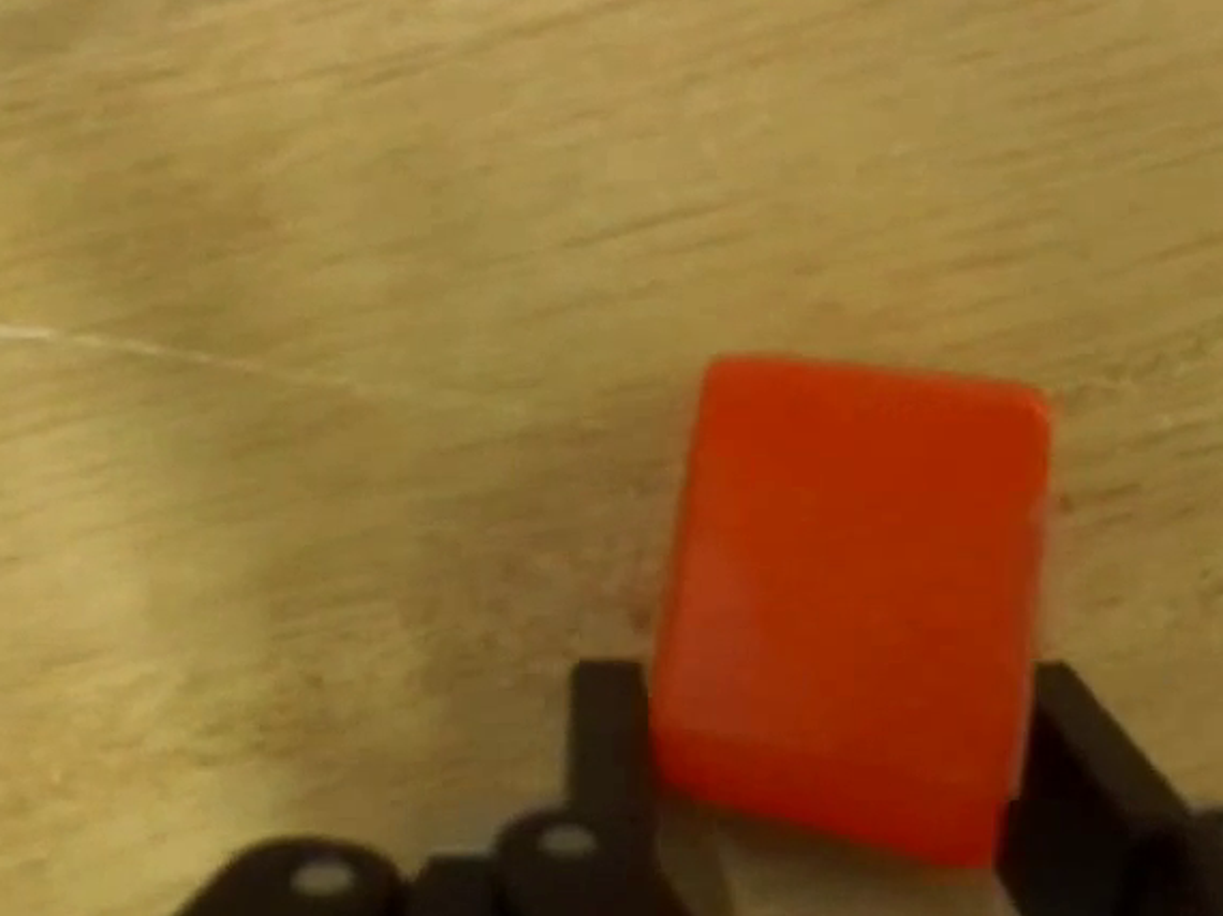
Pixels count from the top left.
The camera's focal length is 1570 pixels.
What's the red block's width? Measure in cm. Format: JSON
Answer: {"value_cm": 3.3}
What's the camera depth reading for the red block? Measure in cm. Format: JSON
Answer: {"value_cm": 13.9}
